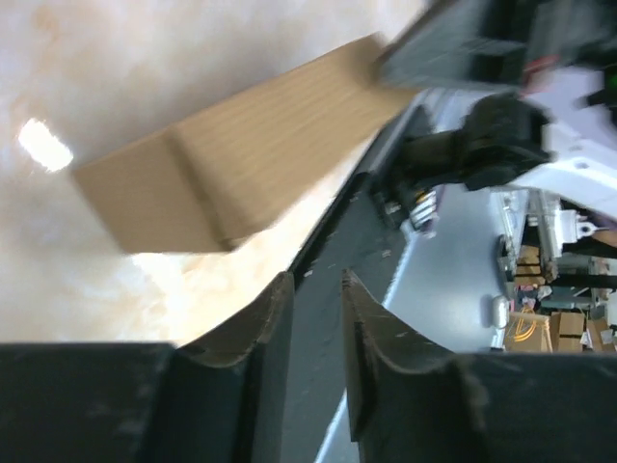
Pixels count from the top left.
Q1. what is distance of the point at column 474, row 201 to the camera
(a) 70.7 cm
(b) 34.3 cm
(c) 16.7 cm
A1. (a)

Q2. Next: the point at column 535, row 303 or the point at column 361, row 106, which is closer to the camera?
(a) the point at column 361, row 106
(b) the point at column 535, row 303
A2. (a)

Q3. If you measured from the camera, would the point at column 192, row 281 or the point at column 576, row 334 be closer?
(a) the point at column 192, row 281
(b) the point at column 576, row 334
A3. (a)

Q4. Pick the nearer of the point at column 482, row 53 and the point at column 341, row 185.
(a) the point at column 341, row 185
(b) the point at column 482, row 53
A4. (b)

Q5. Please determine how far apart the point at column 474, row 201 and the point at column 192, row 281 are.
(a) 37.7 cm
(b) 61.0 cm
(c) 160.3 cm
(d) 98.9 cm
A5. (b)

